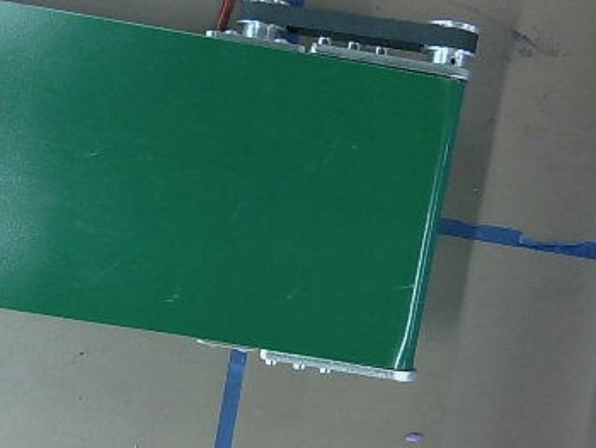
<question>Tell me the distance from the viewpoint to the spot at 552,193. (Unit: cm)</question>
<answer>47.5 cm</answer>
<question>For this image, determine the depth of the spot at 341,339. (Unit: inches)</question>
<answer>15.8 in</answer>
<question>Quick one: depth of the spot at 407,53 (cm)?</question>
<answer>41.4 cm</answer>
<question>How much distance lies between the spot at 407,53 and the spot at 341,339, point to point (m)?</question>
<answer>0.153 m</answer>
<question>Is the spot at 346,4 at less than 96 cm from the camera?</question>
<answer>yes</answer>
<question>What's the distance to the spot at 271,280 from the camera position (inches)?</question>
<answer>15.7 in</answer>
